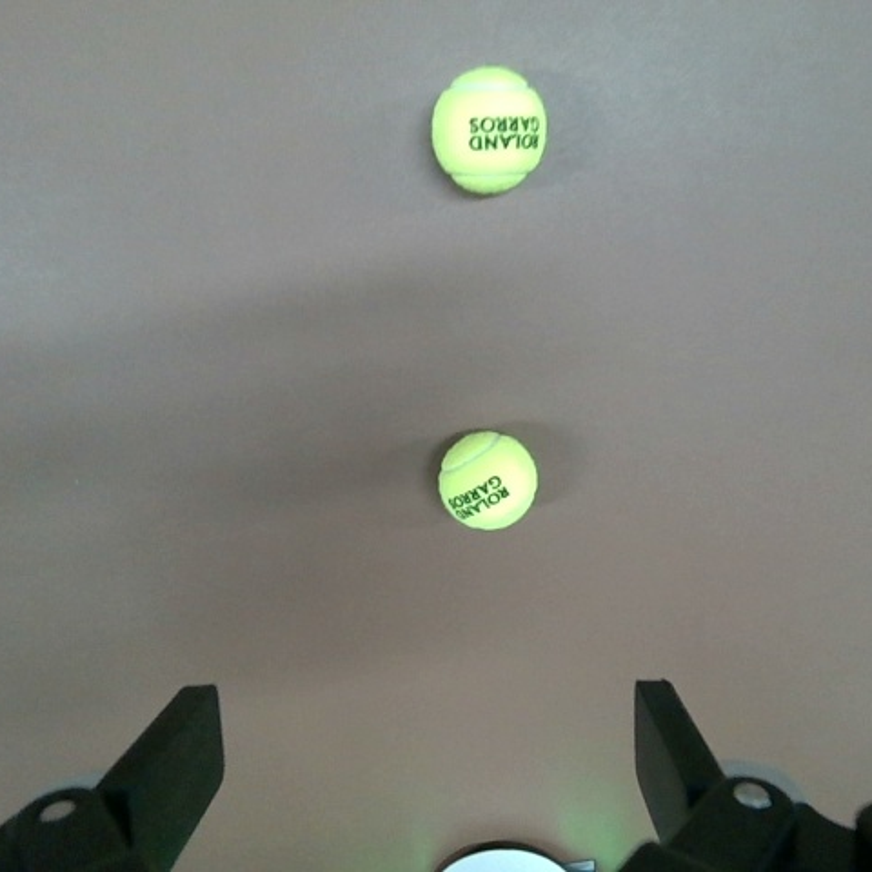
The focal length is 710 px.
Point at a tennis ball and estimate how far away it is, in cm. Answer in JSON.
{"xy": [489, 126], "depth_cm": 38.7}
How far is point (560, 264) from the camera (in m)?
0.473
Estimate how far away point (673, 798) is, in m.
0.121
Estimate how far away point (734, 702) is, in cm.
59.7
